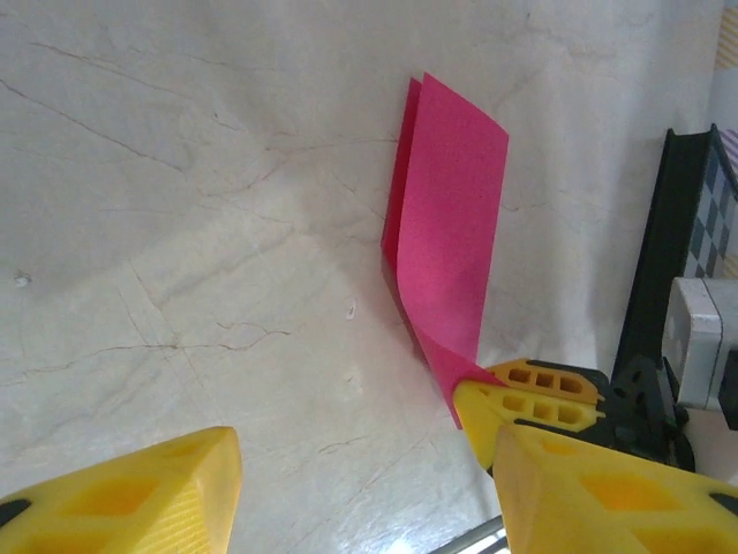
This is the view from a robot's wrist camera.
Compared with the jaws, is the pink paper at column 452, row 149 on the left or the right? Tell me briefly.
Right!

After going 40 cm forward, am I still short of the pink paper at column 452, row 149?
nope

As the gripper's camera sees it, which way, up or down, to aim at the pink paper at column 452, row 149? Answer in a sentence.
The answer is up.

